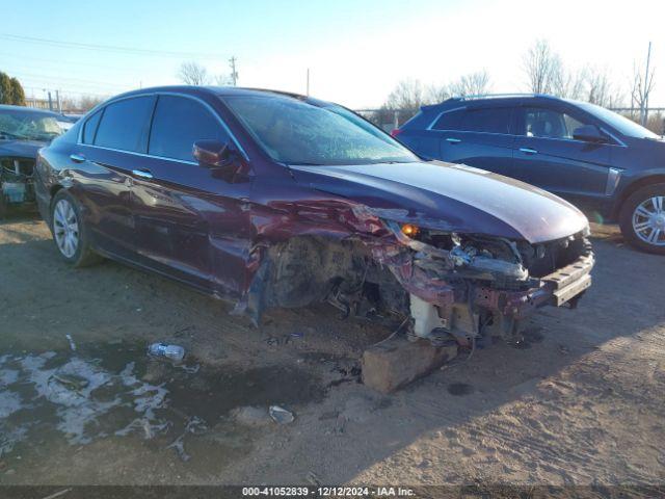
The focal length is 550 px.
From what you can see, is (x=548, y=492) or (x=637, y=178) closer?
(x=548, y=492)

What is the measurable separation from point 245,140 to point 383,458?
7.29 feet

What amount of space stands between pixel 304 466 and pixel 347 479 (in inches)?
8.5

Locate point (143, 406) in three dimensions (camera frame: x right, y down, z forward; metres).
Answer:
(-1.05, 0.87, 3.04)

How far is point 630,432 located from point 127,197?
3898 mm

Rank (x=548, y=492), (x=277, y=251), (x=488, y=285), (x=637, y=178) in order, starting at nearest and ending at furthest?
(x=548, y=492), (x=488, y=285), (x=277, y=251), (x=637, y=178)

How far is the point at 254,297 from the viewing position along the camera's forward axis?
11.5ft

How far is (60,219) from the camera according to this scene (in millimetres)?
5633

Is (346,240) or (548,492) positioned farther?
(346,240)

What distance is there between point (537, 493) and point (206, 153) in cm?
267

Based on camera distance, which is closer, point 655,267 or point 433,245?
point 433,245

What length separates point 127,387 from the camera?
128 inches

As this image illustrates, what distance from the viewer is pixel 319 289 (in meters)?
3.68

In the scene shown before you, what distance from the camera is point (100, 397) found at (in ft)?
10.3

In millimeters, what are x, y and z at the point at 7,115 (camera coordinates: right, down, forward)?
(-5203, -2140, 8766)

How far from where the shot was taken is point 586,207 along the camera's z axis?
269 inches

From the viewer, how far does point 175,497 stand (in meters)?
2.34

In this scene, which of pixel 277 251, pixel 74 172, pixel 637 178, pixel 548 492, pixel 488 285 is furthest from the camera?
pixel 637 178

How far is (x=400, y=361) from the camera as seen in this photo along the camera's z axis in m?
3.21

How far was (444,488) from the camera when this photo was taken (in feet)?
7.95

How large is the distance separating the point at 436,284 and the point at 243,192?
1.45 m

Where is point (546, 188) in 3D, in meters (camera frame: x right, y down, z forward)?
(2.79, -0.79, 7.14)

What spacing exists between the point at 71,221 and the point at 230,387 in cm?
316
